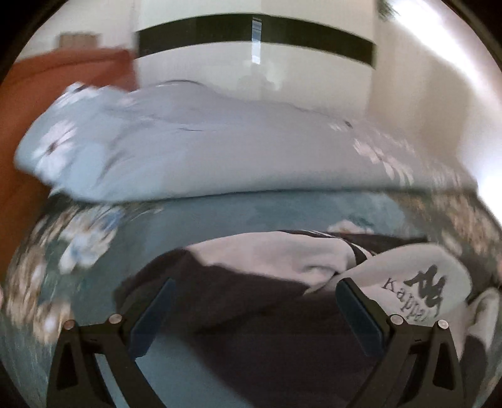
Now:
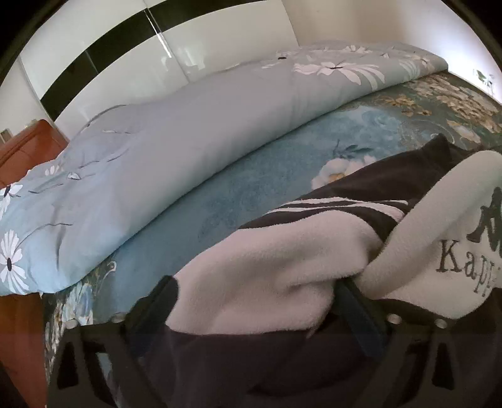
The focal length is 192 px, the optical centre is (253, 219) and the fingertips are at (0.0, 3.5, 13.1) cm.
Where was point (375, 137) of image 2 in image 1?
[380, 220]
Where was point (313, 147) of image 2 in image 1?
[339, 207]
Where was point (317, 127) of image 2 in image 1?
[347, 196]
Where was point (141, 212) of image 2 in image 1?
[201, 186]
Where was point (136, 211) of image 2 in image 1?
[198, 183]
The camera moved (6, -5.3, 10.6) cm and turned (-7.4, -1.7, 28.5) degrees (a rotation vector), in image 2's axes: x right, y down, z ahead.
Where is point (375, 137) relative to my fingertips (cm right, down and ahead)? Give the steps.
Same point in image 1: (380, 220)
Lens distortion: too large to triangulate
Depth by eye: about 23.2 cm
Right of the camera: about 18.7 cm
Down from the camera: about -12.6 cm
Offset = (right, down, depth) - fingertips = (18.7, -12.6, 23.2) - (0.0, 3.5, 13.1) = (18.7, -16.1, 10.1) cm
If I closed now, would that point be between the fingertips? no
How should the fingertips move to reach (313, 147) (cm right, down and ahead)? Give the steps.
Same point in image 1: (339, 207)
Lens distortion: too large to triangulate
Depth by eye: about 26.0 cm
Right of the camera: about 8.9 cm
Down from the camera: about -10.7 cm
Offset = (right, down, depth) - fingertips = (8.9, -10.7, 26.0) - (0.0, 3.5, 13.1) = (8.9, -14.2, 12.9) cm
If I closed now, would that point be between the fingertips? no
